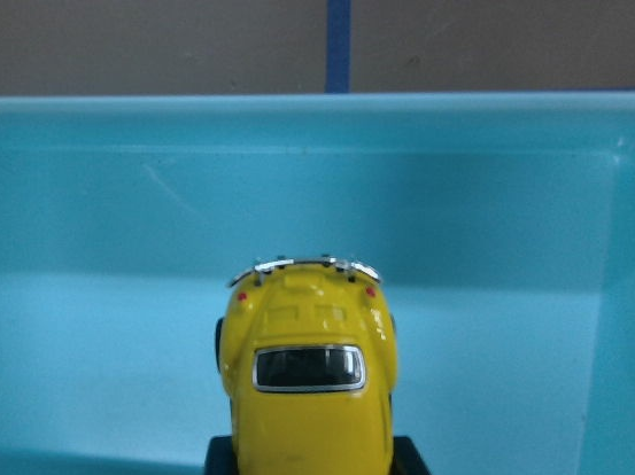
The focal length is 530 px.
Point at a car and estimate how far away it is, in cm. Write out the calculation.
Position in the image: (306, 335)
Endpoints: (231, 403), (391, 402)
Span in pixels = √((391 − 231)² + (403 − 402)²) = 160 px
True span ≈ 3.9 cm
Distance from the camera = focal length × true span / span in pixels = 530 × 3.9 / 160 = 12.9 cm
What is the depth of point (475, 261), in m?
0.235
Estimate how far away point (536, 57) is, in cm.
22.2
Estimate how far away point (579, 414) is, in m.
0.242
